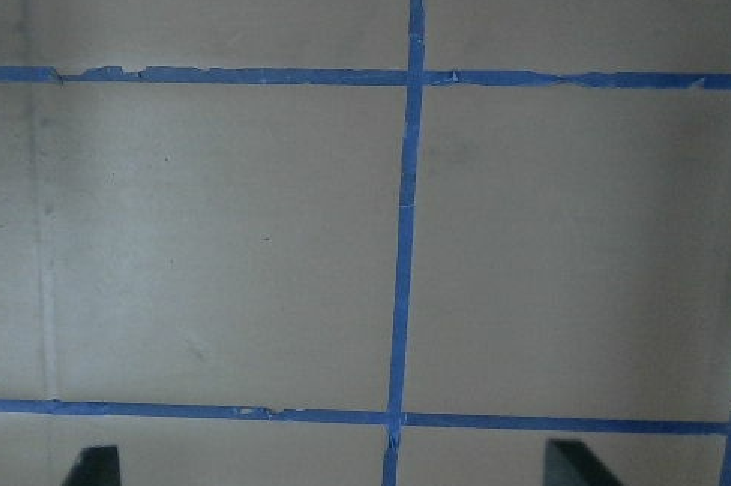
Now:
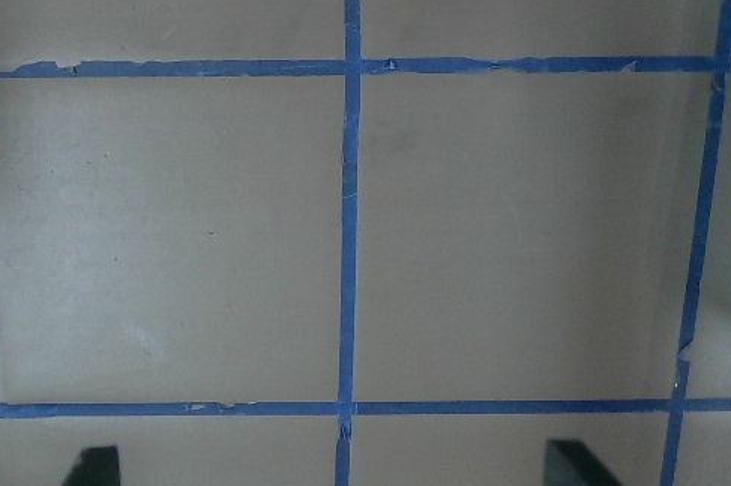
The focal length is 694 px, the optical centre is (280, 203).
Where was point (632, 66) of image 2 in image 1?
[700, 83]
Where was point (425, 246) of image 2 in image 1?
[481, 259]
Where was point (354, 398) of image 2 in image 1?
[404, 409]
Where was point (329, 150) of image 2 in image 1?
[388, 160]
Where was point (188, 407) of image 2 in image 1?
[237, 411]
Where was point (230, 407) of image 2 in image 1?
[279, 413]
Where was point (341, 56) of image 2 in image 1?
[404, 66]
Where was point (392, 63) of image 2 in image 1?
[455, 75]
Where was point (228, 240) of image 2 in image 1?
[284, 247]
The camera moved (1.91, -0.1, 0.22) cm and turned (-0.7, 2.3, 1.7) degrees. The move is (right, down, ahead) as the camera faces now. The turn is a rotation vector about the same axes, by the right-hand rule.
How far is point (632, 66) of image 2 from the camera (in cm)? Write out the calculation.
In image 1: (700, 83)
Lens distortion: small
Corrected for the turn = (700, 83) rotated by (0.7, -2.3, -1.7) degrees = (660, 65)
Shift in x = 660 - 632 = 28 px
Pixels from centre = 660 - 280 = 380 px
Depth = (focal length * move right - pixels from centre * move ahead) / shift = (694 * 1.91 - 380 * 0.22) / 28 = (1325.54 - 83.6) / 28 = 1241.94 / 28 = 44.4 cm
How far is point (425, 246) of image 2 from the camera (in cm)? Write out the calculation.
In image 1: (481, 259)
Lens distortion: small
Corrected for the turn = (481, 259) rotated by (0.7, -2.3, -1.7) degrees = (452, 244)
Shift in x = 452 - 425 = 27 px
Pixels from centre = 452 - 280 = 172 px
Depth = (focal length * move right - pixels from centre * move ahead) / shift = (694 * 1.91 - 172 * 0.22) / 27 = (1325.54 - 37.84) / 27 = 1287.7 / 27 = 47.7 cm
